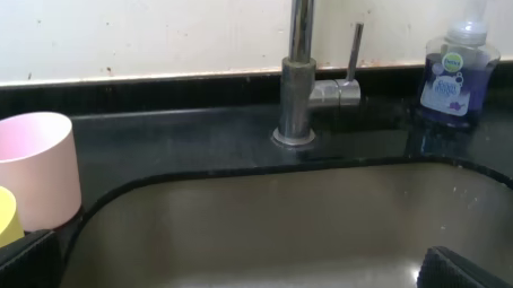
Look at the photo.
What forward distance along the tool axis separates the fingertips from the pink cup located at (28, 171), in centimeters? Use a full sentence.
To be level with the pink cup located at (28, 171), the gripper must still advance 15.7 centimeters.

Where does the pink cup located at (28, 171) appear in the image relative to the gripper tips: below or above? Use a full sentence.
The pink cup located at (28, 171) appears above the gripper tips in the image.

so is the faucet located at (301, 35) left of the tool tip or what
No

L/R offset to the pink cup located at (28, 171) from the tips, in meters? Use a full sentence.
The off-center distance of the pink cup located at (28, 171) from the gripper centerline is 0.163 meters left.

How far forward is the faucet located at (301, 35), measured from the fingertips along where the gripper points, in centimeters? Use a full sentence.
Moving straight along its axis, the tool tip reaches the level of the faucet located at (301, 35) after 32.1 centimeters.

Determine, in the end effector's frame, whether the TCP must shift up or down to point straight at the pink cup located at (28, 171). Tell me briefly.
The gripper should go down.

